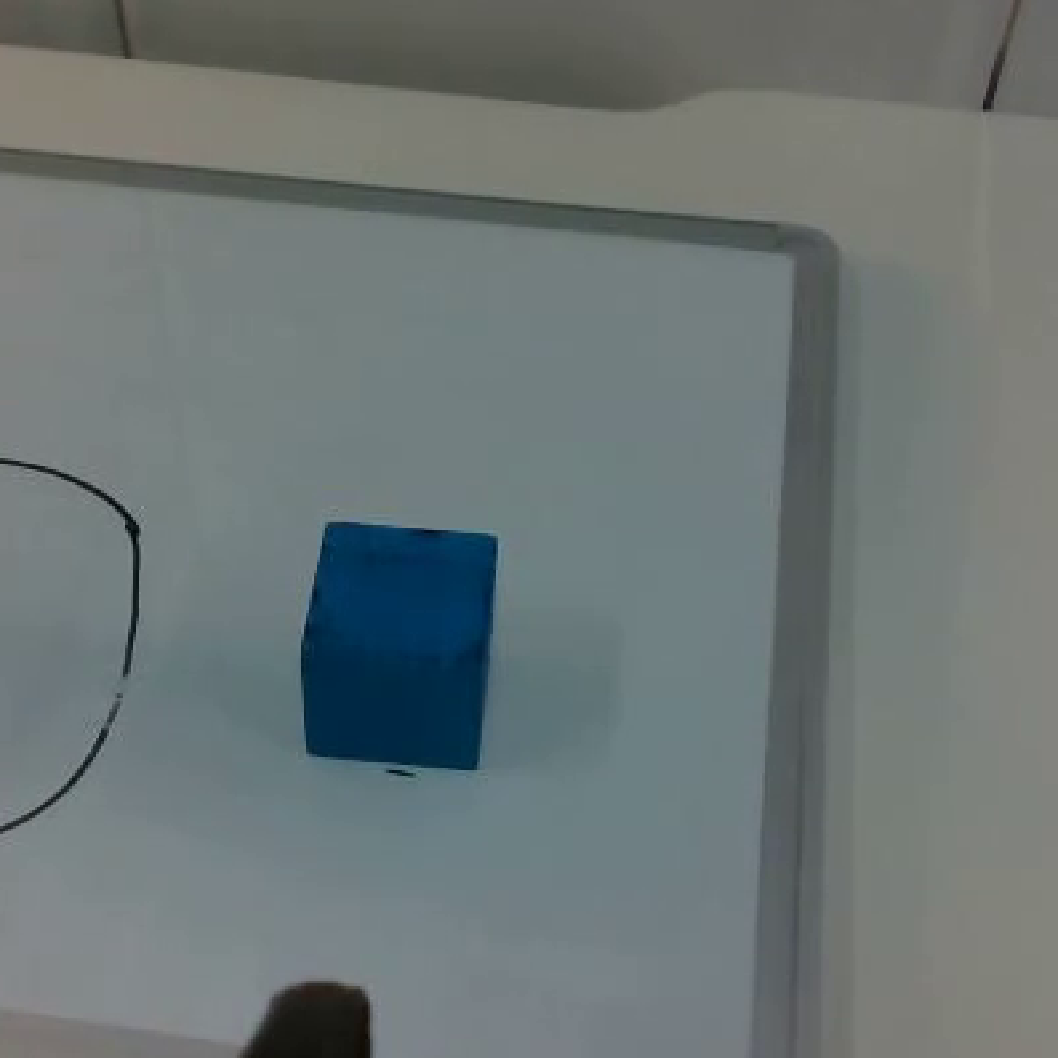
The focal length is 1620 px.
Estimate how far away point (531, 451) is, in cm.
55.3
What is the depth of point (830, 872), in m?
0.45
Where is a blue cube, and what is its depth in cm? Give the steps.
Pixel: (398, 643)
Opposite edges: (387, 764), (405, 528)
Size in pixels = sqrt((405 - 387)^2 + (764 - 528)^2) = 237 px
Real size ≈ 6.8 cm
Distance from the camera = focal length * real size / size in pixels = 1620 * 6.8 / 237 = 46.5 cm
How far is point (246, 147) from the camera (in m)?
0.68
